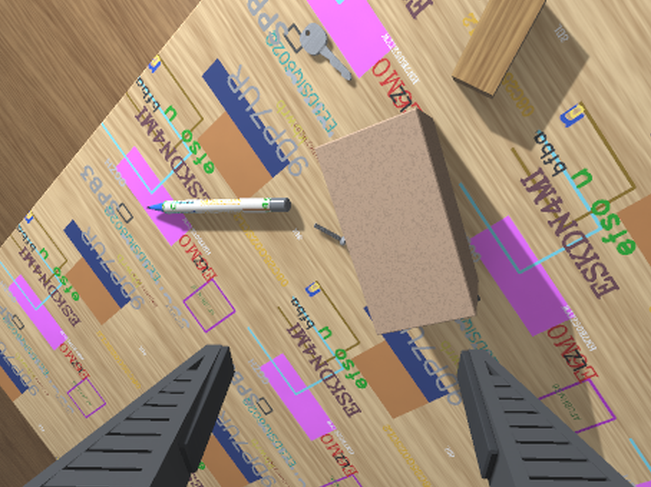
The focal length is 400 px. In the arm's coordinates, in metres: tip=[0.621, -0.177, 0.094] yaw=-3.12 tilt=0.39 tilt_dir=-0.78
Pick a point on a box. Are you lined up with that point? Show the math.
Box: at (402, 222)
Spot straight below the gripper: (421, 249)
Error right in the image ≈ -0.013 m
Error up in the image ≈ 0.014 m
Image right, in the arm's axes = (cos(yaw), sin(yaw)) = (cos(-3.12), sin(-3.12)) = (-1.000, -0.022)
Image up, in the arm's axes = (-sin(yaw), cos(yaw)) = (0.022, -1.000)
Move = error right × image right + error up × image up = -0.013 × (-1.000, -0.022) + 0.014 × (0.022, -1.000) = (0.013, -0.014) m
New position = tip + move = (0.621, -0.177) + (0.013, -0.014) = (0.634, -0.191) m
Length of the move = √(0.013² + (-0.014)²) = 0.019 m
Lined up (within 0.02 m)? 0.019 < 0.02, so yes
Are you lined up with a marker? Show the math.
Marker: at (224, 205)
Spot straight below the gripper: (421, 249)
Error right in the image ≈ -0.176 m
Error up in the image ≈ 0.010 m
Image right, in the arm's axes = (cos(yaw), sin(yaw)) = (cos(-3.12), sin(-3.12)) = (-1.000, -0.022)
Image up, in the arm's axes = (-sin(yaw), cos(yaw)) = (0.022, -1.000)
Move = error right × image right + error up × image up = -0.176 × (-1.000, -0.022) + 0.010 × (0.022, -1.000) = (0.176, -0.006) m
New position = tip + move = (0.621, -0.177) + (0.176, -0.006) = (0.797, -0.183) m
Length of the move = √(0.176² + (-0.006)²) = 0.176 m
Lined up (within 0.02 m)? 0.176 ≥ 0.02, so no
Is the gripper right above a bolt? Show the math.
Bolt: at (330, 234)
Spot straight below the gripper: (421, 249)
Error right in the image ≈ -0.083 m
Error up in the image ≈ -0.010 m, ignoring height (the point only appears above the landing spot because of the viewpoint)
Image right, in the arm's axes = (cos(yaw), sin(yaw)) = (cos(-3.12), sin(-3.12)) = (-1.000, -0.022)
Image up, in the arm's axes = (-sin(yaw), cos(yaw)) = (0.022, -1.000)
Move = error right × image right + error up × image up = -0.083 × (-1.000, -0.022) + (-0.010) × (0.022, -1.000) = (0.083, 0.012) m
New position = tip + move = (0.621, -0.177) + (0.083, 0.012) = (0.704, -0.165) m
Length of the move = √(0.083² + 0.012²) = 0.084 m
Lined up (within 0.02 m)? 0.084 ≥ 0.02, so no
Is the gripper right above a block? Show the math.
Block: at (498, 39)
Spot straight below the gripper: (421, 249)
Error right in the image ≈ 0.032 m
Error up in the image ≈ 0.120 m
Image right, in the arm's axes = (cos(yaw), sin(yaw)) = (cos(-3.12), sin(-3.12)) = (-1.000, -0.022)
Image up, in the arm's axes = (-sin(yaw), cos(yaw)) = (0.022, -1.000)
Move = error right × image right + error up × image up = 0.032 × (-1.000, -0.022) + 0.120 × (0.022, -1.000) = (-0.029, -0.121) m
New position = tip + move = (0.621, -0.177) + (-0.029, -0.121) = (0.592, -0.298) m
Length of the move = √((-0.029)² + (-0.121)²) = 0.124 m
Lined up (within 0.02 m)? 0.124 ≥ 0.02, so no
